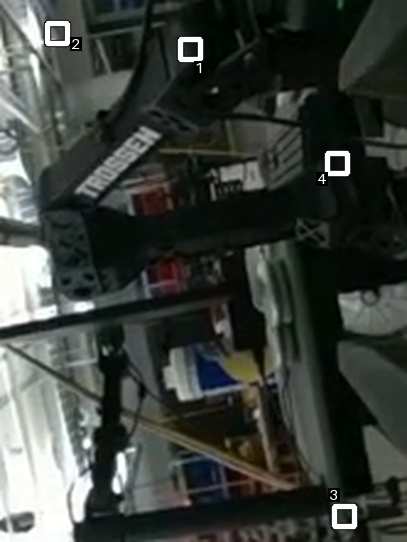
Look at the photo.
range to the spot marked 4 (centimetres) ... 67
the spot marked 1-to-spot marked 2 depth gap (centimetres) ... 471
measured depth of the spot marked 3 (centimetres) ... 114
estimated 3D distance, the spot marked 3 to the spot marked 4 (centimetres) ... 66
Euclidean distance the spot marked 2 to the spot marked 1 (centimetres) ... 500
